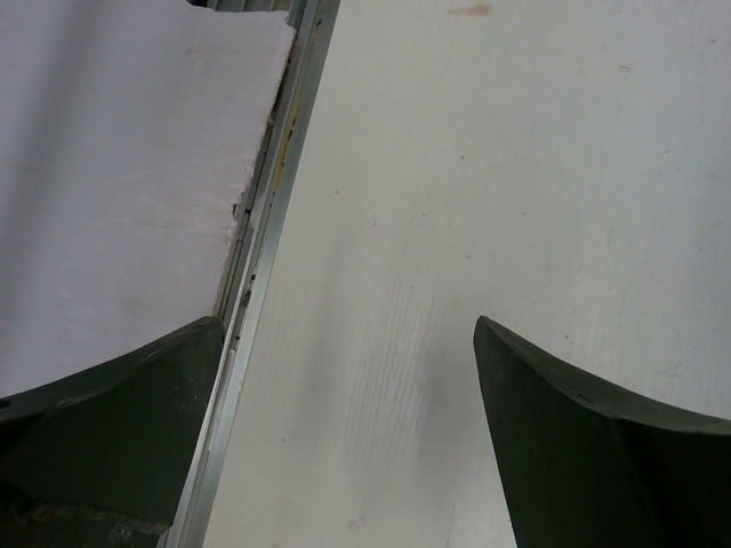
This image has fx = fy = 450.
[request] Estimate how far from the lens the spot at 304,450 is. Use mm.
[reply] The depth is 288 millimeters.
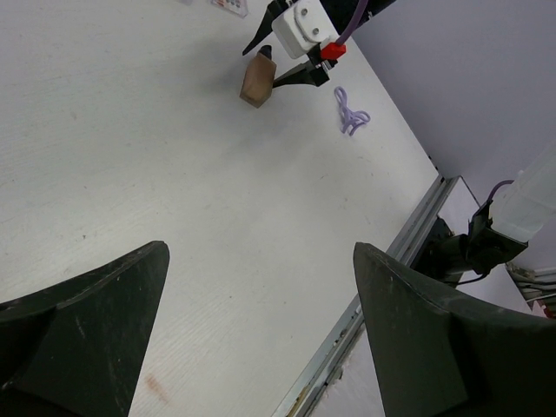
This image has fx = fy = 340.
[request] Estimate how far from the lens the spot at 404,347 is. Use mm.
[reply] The depth is 93 millimeters.
